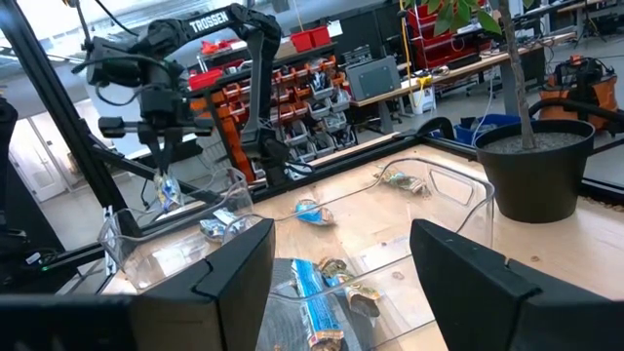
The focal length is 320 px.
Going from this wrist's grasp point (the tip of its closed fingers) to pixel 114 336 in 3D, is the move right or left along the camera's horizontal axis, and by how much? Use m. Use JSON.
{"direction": "left", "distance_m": 0.033}

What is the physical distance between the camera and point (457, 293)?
0.255 ft

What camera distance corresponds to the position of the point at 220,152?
9.252ft

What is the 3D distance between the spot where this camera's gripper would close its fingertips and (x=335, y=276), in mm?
284

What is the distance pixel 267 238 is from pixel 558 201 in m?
0.398

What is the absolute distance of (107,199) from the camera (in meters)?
0.692

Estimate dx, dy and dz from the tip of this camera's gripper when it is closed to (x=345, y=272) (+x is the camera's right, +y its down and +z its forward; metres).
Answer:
(0.029, 0.097, 0.273)

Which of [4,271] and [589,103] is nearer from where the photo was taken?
[4,271]

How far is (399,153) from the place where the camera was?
768mm

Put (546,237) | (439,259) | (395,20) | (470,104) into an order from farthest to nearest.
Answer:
1. (395,20)
2. (470,104)
3. (546,237)
4. (439,259)

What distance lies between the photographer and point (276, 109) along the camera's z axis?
2.363m

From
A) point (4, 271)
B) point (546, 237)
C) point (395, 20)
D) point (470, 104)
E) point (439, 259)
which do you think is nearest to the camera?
point (439, 259)

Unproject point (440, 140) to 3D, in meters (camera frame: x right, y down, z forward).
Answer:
(0.288, -0.082, 0.711)

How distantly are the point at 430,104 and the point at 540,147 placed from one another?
3.582 meters

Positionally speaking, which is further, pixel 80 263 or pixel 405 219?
pixel 80 263

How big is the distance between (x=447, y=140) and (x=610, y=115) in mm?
2290

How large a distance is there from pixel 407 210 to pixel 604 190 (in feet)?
0.783

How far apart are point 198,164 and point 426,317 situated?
16.397ft

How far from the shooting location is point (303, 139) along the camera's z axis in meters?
2.430

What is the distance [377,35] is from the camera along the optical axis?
16.173ft

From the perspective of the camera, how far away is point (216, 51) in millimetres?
4135

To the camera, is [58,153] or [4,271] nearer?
[4,271]

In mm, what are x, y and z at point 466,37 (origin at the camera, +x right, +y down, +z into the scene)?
(2318, -2110, 4716)

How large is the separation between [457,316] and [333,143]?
2.371 meters

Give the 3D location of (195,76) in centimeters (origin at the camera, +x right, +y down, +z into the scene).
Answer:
(-99.8, -85.2, 265.5)

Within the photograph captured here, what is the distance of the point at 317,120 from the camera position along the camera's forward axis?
2395mm

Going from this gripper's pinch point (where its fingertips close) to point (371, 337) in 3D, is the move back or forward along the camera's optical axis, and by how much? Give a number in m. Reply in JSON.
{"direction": "forward", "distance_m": 0.181}
